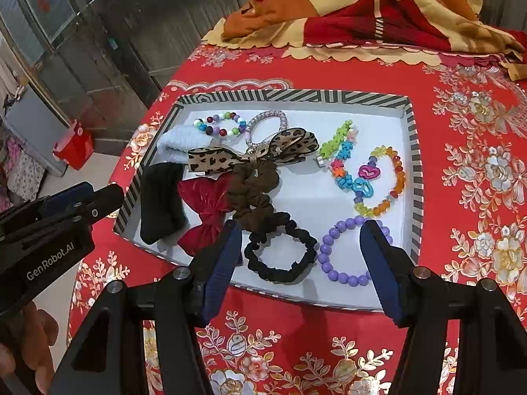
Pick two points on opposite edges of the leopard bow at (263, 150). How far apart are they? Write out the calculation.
True span: about 13.7 cm
Opposite edges: (189, 166), (316, 140)
Span in the image = sqrt((316 - 189)^2 + (166 - 140)^2) = 130 px
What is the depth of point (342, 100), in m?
0.284
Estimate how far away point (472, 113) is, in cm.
27.2
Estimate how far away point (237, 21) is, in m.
0.466
